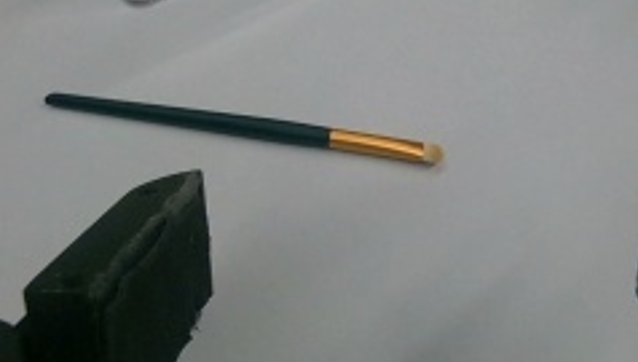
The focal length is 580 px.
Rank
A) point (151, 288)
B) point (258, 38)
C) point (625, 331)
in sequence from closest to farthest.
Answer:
point (151, 288)
point (625, 331)
point (258, 38)

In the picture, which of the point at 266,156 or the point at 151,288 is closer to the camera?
the point at 151,288

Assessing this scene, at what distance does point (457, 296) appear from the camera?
191 millimetres

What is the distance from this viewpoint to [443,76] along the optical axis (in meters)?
0.25

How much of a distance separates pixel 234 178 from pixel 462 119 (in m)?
0.10

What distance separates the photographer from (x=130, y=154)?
0.731 ft

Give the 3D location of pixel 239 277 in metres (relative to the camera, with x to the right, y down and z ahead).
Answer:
(-0.025, 0.031, 0.194)

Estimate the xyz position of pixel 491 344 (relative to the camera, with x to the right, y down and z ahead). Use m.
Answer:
(0.055, 0.052, 0.182)

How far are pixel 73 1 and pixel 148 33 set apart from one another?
1.62 inches

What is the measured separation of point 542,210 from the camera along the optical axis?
0.21m

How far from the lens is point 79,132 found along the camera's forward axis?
9.00 inches

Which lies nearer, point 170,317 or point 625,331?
point 170,317

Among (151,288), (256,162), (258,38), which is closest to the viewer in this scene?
(151,288)

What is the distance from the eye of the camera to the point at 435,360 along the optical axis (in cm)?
17.9

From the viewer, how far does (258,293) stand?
0.19 metres

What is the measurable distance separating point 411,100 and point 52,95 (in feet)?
0.47

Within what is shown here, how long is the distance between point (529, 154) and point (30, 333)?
0.20 m

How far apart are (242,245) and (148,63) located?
3.84 inches

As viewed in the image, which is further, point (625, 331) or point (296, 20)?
point (296, 20)

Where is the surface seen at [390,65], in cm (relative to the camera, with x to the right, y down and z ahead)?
(3.2, -5.1, 25.3)

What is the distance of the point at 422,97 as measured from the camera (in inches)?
9.52

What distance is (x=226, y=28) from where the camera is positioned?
0.26 m

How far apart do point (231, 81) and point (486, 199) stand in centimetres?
11.4
